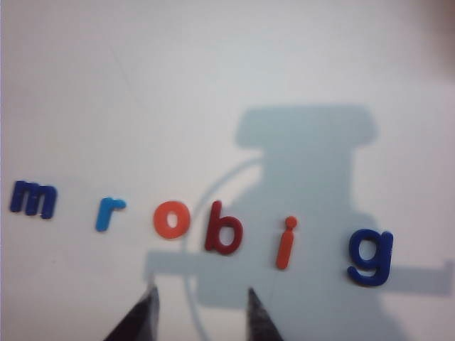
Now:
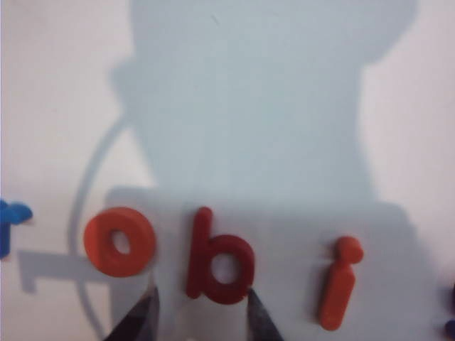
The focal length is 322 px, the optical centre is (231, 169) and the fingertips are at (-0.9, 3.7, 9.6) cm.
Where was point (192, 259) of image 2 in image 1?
[209, 228]
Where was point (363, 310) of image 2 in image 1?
[300, 259]
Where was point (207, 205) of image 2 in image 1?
[219, 200]
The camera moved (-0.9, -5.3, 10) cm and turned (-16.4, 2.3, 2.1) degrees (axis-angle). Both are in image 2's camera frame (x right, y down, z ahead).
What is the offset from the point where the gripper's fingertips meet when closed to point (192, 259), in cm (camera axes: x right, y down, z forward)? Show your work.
Match in image 1: (209, 228)
Lens distortion: small
Without the rotation = (209, 228) rotated by (16.4, -2.3, -2.1) degrees = (197, 136)
Shift in y = 136 - 259 = -123 px
Pixels from centre = 136 - 169 = -33 px
Depth = (focal length * move down - pixels from centre * move ahead) / shift = (322 * (-5.3) - (-33) * 10) / (-123) = (-1706.6 - (-330)) / (-123) = -1376.6 / (-123) = 11.2 cm
Right of the camera = (x - centre x) * depth / focal length = (192 - 231) * 11.2 / 322 = -1.4 cm
Down from the camera = (y - centre y) * depth / focal length = (259 - 169) * 11.2 / 322 = 3.1 cm
From the fingertips = (right, down, depth) - fingertips = (-1.4, 3.1, 11.2) - (-0.9, 3.7, 9.6) = (-0.5, -0.6, 1.6) cm
Would closing now pinch that exact spot? no
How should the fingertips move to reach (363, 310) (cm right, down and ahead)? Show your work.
Match in image 1: (300, 259)
Lens distortion: small
Without the rotation = (300, 259) rotated by (16.4, -2.3, -2.1) degrees = (286, 162)
Shift in y = 162 - 310 = -148 px
Pixels from centre = 162 - 169 = -7 px
Depth = (focal length * move down - pixels from centre * move ahead) / shift = (322 * (-5.3) - (-7) * 10) / (-148) = (-1706.6 - (-70)) / (-148) = -1636.6 / (-148) = 11.1 cm
Right of the camera = (x - centre x) * depth / focal length = (363 - 231) * 11.1 / 322 = 4.6 cm
Down from the camera = (y - centre y) * depth / focal length = (310 - 169) * 11.1 / 322 = 4.9 cm
From the fingertips = (right, down, depth) - fingertips = (4.6, 4.9, 11.1) - (-0.9, 3.7, 9.6) = (5.5, 1.2, 1.5) cm
Would closing now pinch that exact spot? no
